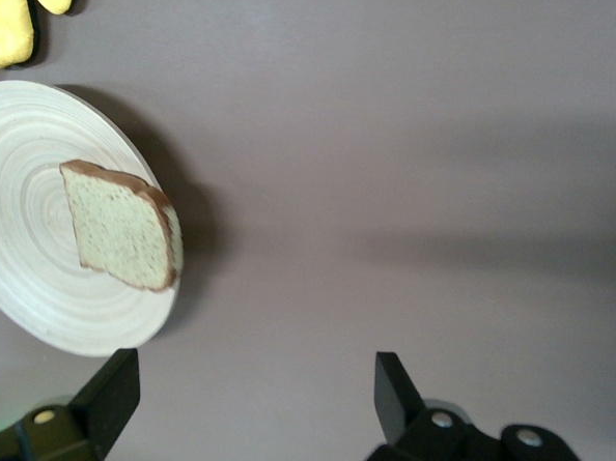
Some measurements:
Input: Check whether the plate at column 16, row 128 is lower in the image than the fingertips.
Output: no
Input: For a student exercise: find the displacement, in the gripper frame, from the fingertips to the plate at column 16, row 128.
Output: 25.5 cm to the left, 11.7 cm up, 24.8 cm forward
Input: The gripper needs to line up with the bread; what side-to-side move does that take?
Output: 13.5 cm to the left
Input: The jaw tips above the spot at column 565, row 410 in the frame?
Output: yes
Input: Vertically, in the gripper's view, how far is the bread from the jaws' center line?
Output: 2.6 cm up
